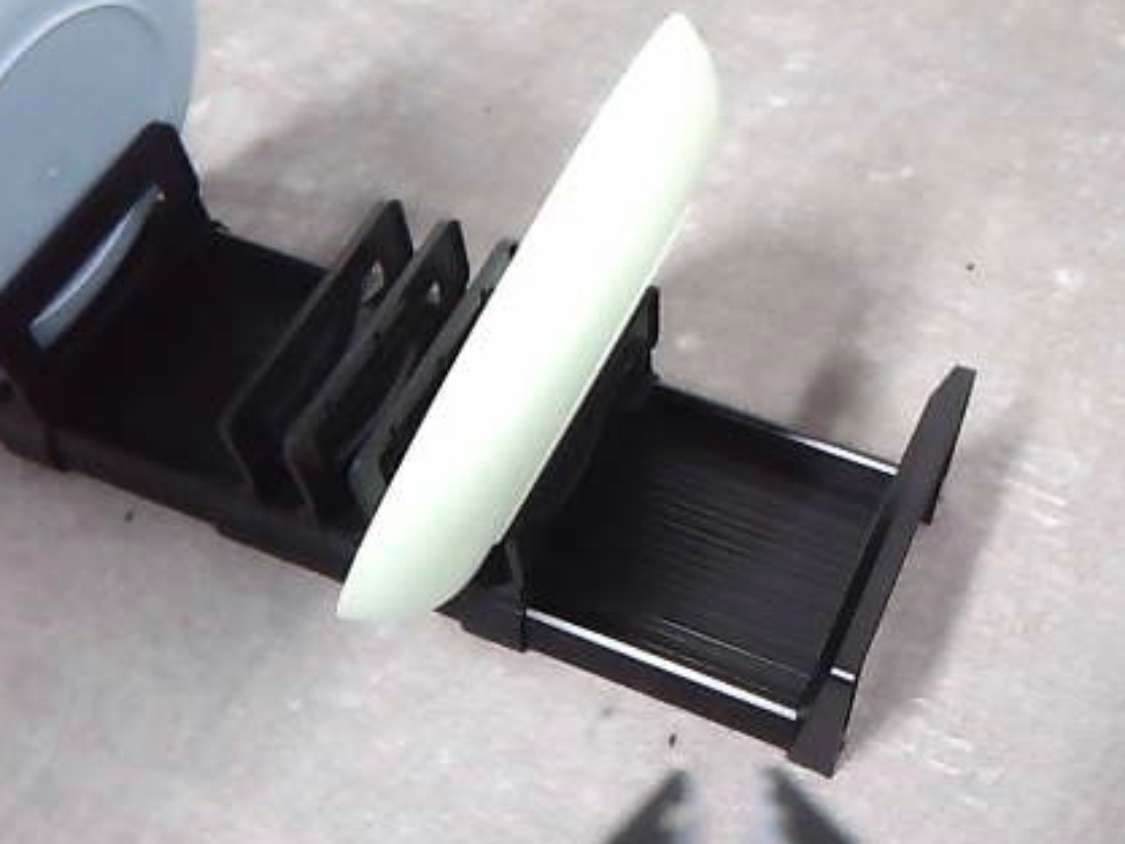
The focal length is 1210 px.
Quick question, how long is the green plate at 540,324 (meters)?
0.168 m.
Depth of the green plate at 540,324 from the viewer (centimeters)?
27.0 cm.
